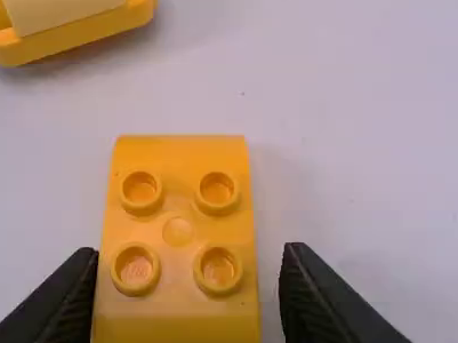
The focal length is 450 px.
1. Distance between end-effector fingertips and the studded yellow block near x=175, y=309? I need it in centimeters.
Roughly 1.2 centimeters.
